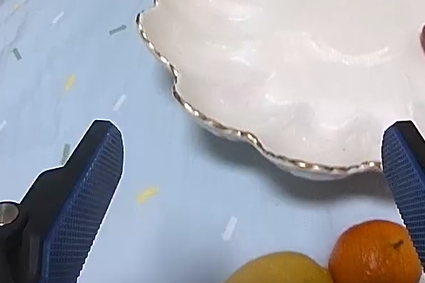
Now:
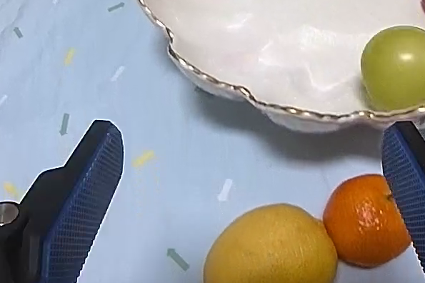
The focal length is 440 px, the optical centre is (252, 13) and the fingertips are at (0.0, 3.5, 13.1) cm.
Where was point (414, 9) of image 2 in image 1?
[415, 43]
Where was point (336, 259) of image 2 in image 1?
out of view
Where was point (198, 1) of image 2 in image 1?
[202, 28]
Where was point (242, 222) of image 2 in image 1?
[247, 269]
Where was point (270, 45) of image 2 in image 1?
[275, 75]
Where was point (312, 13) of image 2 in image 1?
[319, 43]
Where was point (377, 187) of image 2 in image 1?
[384, 235]
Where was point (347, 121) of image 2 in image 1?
[356, 172]
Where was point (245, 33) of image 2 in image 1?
[250, 64]
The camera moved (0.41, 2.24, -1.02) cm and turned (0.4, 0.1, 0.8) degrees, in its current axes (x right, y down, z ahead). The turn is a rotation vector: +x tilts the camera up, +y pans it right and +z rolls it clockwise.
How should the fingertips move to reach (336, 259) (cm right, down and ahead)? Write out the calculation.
Match in image 1: out of view, so can't triangulate
Depth ≈ 17.3 cm
Right of the camera ≈ 3.7 cm
Down from the camera ≈ 11.0 cm
Offset = (right, down, depth) − fingertips = (3.7, 11.0, 17.3) − (0.0, 3.5, 13.1) = (3.7, 7.5, 4.2) cm
Would closing now pinch that exact spot? no
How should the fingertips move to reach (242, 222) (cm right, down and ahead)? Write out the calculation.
Match in image 1: (247, 269)
Lens distortion: too large to triangulate
Depth ≈ 17.9 cm
Right of the camera ≈ -0.5 cm
Down from the camera ≈ 9.2 cm
Offset = (right, down, depth) − fingertips = (-0.5, 9.2, 17.9) − (0.0, 3.5, 13.1) = (-0.5, 5.7, 4.8) cm
Would closing now pinch that exact spot? no
